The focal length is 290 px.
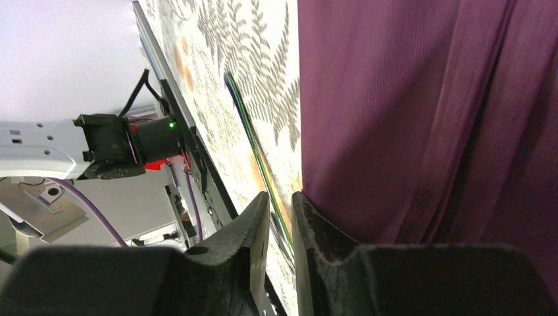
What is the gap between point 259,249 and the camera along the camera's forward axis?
9.2cm

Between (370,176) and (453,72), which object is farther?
(370,176)

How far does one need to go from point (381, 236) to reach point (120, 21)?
2.180ft

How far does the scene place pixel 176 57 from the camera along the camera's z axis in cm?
35.0

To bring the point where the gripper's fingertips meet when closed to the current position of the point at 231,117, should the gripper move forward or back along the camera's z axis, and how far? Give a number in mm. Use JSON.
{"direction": "forward", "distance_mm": 83}

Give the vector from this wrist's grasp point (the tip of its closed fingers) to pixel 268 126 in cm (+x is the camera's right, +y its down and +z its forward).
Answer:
(-0.7, -4.0, 2.6)

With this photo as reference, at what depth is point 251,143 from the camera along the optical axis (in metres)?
0.20

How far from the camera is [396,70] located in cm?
7.9

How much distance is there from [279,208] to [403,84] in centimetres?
13.7

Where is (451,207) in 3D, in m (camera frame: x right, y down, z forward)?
(0.045, 0.012, 0.075)

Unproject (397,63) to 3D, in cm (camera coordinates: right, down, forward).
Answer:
(3.2, -2.7, 7.8)

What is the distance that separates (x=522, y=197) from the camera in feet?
0.20

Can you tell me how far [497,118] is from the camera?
0.06 meters

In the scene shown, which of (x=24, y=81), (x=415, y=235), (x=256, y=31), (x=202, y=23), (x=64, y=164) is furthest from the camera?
(x=24, y=81)

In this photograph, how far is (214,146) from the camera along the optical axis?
311mm

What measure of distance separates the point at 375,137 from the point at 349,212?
3.7 centimetres

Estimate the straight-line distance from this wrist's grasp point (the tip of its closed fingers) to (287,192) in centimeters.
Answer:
3.2

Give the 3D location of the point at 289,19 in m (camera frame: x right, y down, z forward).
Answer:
(0.003, -0.061, 0.123)

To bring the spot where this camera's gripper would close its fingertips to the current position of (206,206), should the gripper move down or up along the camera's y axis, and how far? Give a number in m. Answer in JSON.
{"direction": "down", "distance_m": 0.052}

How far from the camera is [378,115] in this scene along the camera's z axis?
8.9 centimetres

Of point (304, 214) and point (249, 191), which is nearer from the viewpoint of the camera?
point (304, 214)

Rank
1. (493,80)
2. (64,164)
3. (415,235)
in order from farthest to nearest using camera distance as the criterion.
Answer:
(64,164)
(415,235)
(493,80)

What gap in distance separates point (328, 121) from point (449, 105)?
4.9 cm

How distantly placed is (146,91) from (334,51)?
0.74 metres

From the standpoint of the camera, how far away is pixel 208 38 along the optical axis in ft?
0.73

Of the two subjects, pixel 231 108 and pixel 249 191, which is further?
pixel 249 191
